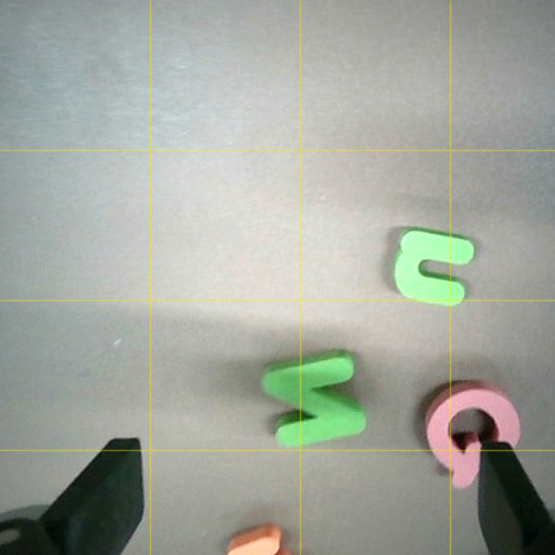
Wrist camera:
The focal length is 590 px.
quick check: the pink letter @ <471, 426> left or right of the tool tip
Right
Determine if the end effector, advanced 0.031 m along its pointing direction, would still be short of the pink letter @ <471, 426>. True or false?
True
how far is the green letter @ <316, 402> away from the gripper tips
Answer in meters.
Approximately 0.042 m
